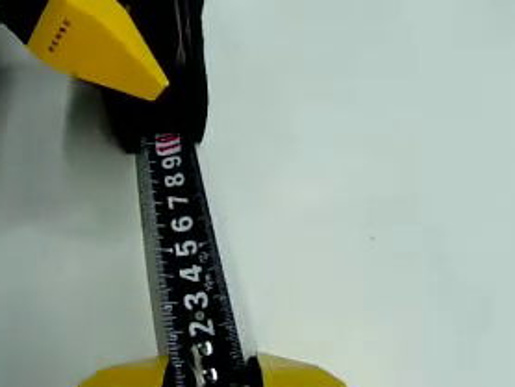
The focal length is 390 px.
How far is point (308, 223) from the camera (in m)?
0.155
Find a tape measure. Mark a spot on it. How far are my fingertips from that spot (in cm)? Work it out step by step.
Where the fingertips would meet: at (212, 351), depth ≈ 12.5 cm
Tape measure: at (191, 300), depth ≈ 12.5 cm
Forward = object depth - fingertip depth = 12.5 - 12.5 = 0.0 cm
Right of the fingertips ≈ -0.7 cm
Down from the fingertips ≈ -1.9 cm
Distance = √(forward² + right² + down²) = √(0.0² + (-0.7)² + (-1.9)²) = 2.0 cm
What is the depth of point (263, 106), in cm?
19.2
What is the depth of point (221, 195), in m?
0.164
